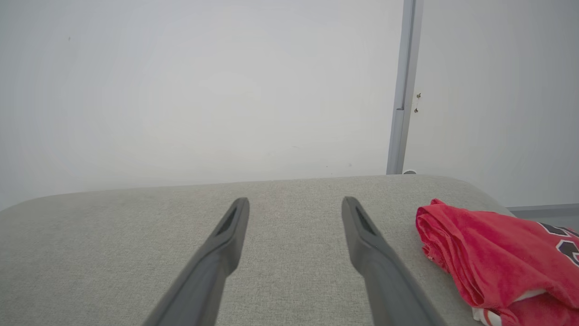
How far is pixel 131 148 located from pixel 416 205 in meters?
0.733

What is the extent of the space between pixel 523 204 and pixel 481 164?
0.255 m

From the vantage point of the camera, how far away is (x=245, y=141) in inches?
25.21

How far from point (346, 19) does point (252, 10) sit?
21.4cm

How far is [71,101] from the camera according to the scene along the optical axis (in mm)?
598

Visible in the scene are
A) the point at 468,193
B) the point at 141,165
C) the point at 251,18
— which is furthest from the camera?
the point at 141,165

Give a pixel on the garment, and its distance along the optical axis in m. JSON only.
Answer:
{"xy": [494, 257], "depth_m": 0.209}

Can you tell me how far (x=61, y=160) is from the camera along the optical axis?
678mm

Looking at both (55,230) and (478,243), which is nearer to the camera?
(478,243)

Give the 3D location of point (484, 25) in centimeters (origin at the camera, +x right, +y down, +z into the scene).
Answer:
(47.2, -33.2, 52.6)

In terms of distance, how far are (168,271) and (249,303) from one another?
0.116m

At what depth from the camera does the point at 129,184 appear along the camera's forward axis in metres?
0.706

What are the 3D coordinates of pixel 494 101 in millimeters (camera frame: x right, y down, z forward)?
(556, -166, 600)

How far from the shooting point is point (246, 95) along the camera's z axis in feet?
1.923

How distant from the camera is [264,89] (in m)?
0.579

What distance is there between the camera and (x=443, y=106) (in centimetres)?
60.7

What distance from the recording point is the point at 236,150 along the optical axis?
2.140 feet

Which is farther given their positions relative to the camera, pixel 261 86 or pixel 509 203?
pixel 509 203
